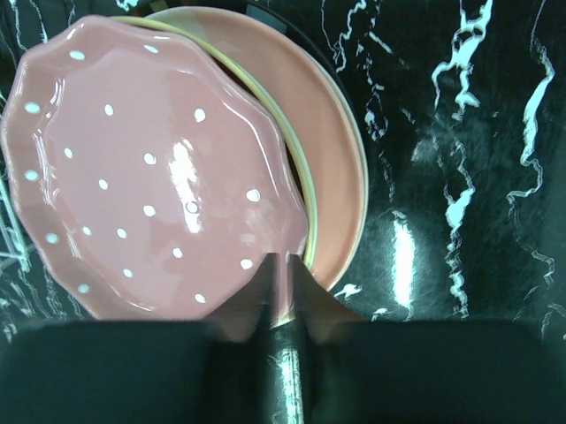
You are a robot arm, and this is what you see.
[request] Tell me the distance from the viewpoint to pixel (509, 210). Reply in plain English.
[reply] Pixel (509, 210) appears at a camera distance of 0.220 m.
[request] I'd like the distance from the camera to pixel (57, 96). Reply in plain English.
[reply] Relative to the camera, pixel (57, 96) sits at a depth of 0.194 m.
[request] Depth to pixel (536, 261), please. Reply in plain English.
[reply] Pixel (536, 261) sits 0.226 m from the camera.
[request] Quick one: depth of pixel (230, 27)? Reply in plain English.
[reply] Pixel (230, 27) appears at a camera distance of 0.184 m.
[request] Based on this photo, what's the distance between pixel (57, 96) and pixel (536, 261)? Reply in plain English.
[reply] A string stretched from pixel (57, 96) to pixel (536, 261) would measure 0.312 m.
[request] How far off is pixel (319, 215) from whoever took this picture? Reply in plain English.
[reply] The camera sees pixel (319, 215) at a depth of 0.205 m.
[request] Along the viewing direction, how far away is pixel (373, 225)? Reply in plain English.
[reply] From the viewpoint of this photo, pixel (373, 225) is 0.249 m away.
